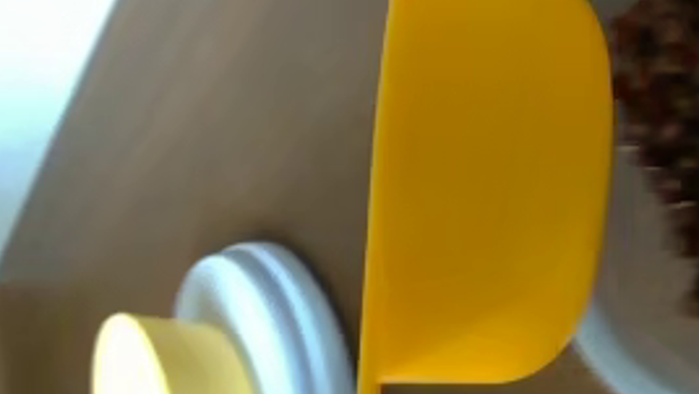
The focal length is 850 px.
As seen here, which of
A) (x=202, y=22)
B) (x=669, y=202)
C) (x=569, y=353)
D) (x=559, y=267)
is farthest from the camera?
(x=202, y=22)

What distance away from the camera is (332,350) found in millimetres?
375

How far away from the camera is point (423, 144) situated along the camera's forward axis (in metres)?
0.107

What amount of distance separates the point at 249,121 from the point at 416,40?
1.216 feet

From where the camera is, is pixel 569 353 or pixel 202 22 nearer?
pixel 569 353

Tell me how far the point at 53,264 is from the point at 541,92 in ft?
2.748

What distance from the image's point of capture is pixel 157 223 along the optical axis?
60.5 centimetres

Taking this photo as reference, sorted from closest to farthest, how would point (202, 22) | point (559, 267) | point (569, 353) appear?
point (559, 267) < point (569, 353) < point (202, 22)

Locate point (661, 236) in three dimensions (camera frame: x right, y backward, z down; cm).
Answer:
(6.9, -18.3, 0.9)

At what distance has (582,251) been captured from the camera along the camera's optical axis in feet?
0.356

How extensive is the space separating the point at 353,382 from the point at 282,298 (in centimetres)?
4.9

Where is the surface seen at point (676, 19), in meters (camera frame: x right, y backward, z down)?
(0.071, -0.182, -0.038)

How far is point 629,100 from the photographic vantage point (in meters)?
0.191

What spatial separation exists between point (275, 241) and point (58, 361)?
51.5cm

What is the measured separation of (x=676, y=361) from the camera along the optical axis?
163 mm

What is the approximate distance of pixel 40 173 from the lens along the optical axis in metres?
0.903

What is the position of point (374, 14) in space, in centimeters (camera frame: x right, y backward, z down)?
(1.1, -36.7, -7.8)

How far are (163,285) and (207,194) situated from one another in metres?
0.105

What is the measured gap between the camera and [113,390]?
1.446ft

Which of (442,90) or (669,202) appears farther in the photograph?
(669,202)

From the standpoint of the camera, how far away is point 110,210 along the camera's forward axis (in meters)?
0.701
